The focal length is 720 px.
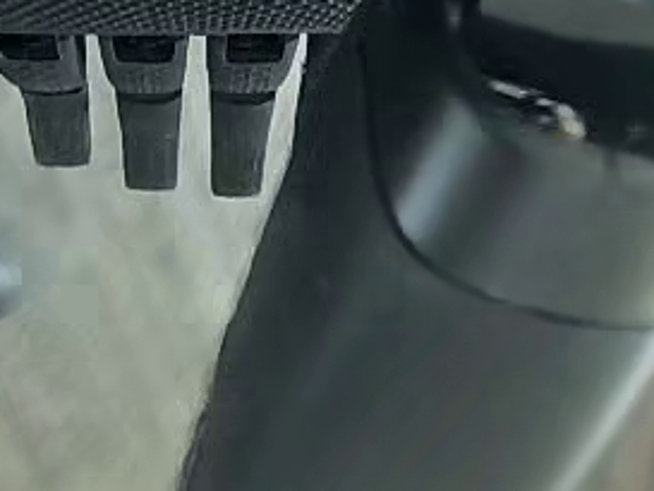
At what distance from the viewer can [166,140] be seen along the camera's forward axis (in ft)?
0.575

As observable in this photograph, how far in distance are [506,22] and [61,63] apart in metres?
0.097

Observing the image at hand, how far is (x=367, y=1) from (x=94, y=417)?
765mm

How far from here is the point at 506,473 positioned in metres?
0.072

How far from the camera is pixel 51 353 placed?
0.707m

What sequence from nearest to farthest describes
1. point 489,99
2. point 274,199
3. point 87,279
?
1. point 489,99
2. point 274,199
3. point 87,279

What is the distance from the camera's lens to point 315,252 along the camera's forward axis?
6.5 cm

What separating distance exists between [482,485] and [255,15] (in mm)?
54

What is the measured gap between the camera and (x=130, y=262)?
719mm

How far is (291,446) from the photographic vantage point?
7.5cm

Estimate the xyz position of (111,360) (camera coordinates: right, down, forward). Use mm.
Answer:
(-223, 119, 745)

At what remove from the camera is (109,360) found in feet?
2.437

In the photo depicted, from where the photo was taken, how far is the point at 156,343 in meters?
0.765

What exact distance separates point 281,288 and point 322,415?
0.012 meters

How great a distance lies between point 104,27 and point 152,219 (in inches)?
25.24

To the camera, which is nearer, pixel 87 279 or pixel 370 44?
pixel 370 44

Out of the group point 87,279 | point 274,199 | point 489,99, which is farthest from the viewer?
point 87,279

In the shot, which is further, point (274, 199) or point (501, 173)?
point (274, 199)

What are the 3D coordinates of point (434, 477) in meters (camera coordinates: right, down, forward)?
(0.009, 0.021, 0.073)

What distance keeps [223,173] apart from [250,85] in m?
0.044

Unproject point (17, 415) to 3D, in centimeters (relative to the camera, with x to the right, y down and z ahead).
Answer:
(-30.8, 17.0, 71.1)

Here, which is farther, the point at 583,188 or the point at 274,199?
the point at 274,199

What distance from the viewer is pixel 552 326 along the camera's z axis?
0.202 ft
